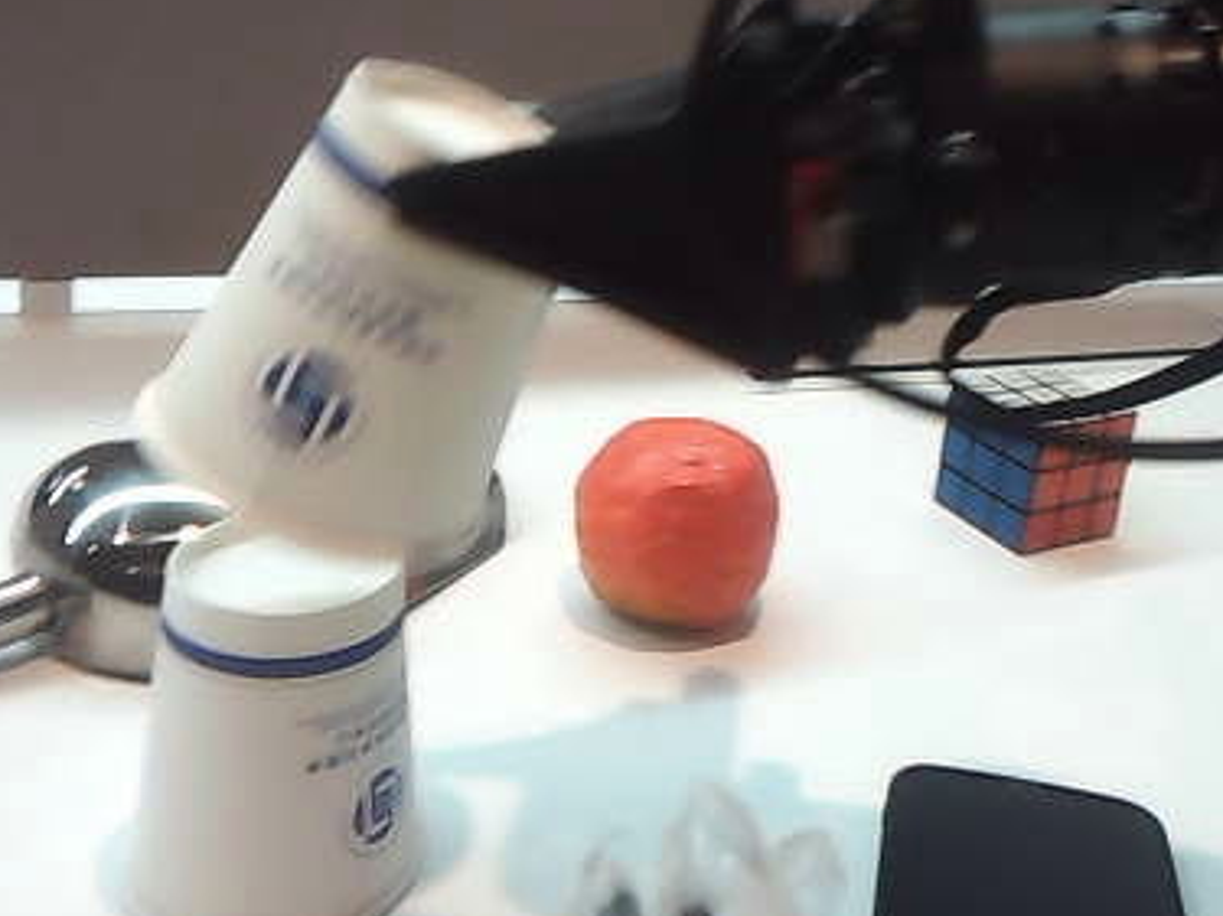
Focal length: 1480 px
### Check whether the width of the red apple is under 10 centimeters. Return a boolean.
true

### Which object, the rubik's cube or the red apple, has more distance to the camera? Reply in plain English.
The rubik's cube, I'd say.

